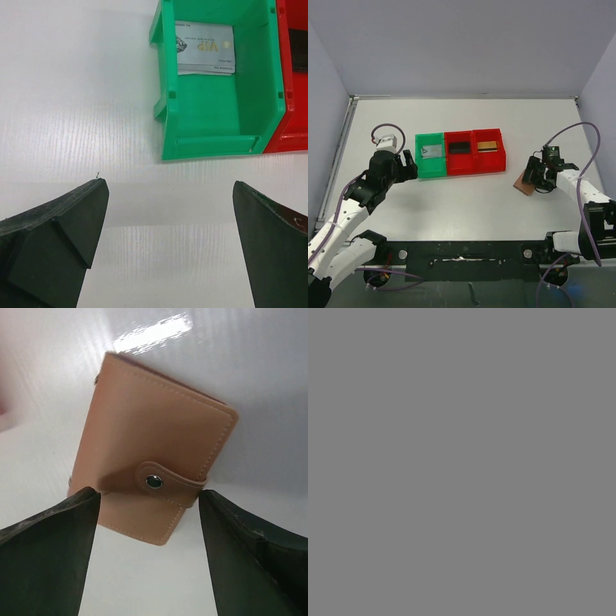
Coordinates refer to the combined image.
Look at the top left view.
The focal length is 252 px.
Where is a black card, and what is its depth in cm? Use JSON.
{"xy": [302, 49], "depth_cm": 33.7}
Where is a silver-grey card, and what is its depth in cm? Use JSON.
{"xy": [205, 48], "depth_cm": 30.9}
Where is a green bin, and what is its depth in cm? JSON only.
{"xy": [213, 138], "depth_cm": 26.3}
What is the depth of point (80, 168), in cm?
27.3
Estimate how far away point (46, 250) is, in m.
0.081
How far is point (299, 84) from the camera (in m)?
0.345
